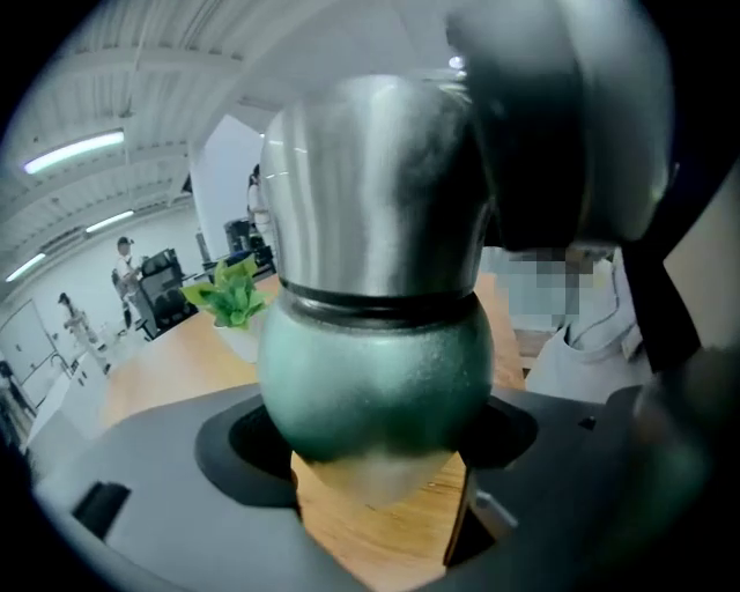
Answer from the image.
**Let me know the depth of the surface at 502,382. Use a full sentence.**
The distance from the camera to the surface at 502,382 is 0.208 metres.

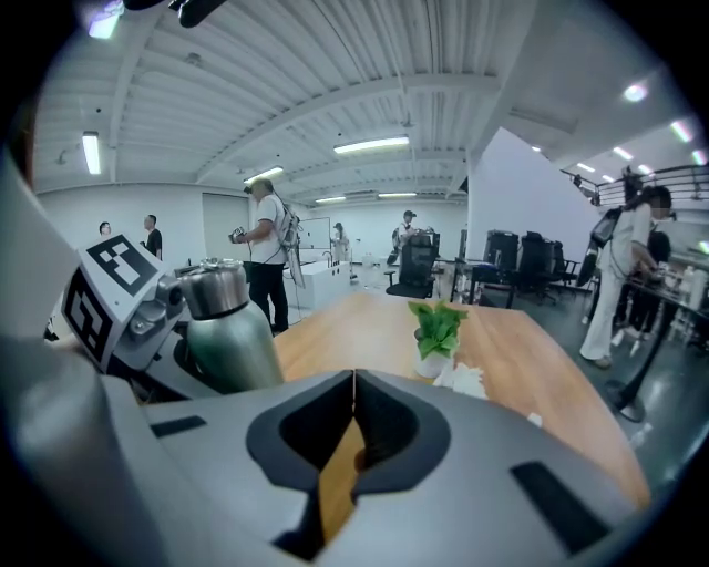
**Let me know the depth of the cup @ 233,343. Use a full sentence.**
The distance from the camera to the cup @ 233,343 is 0.097 metres.

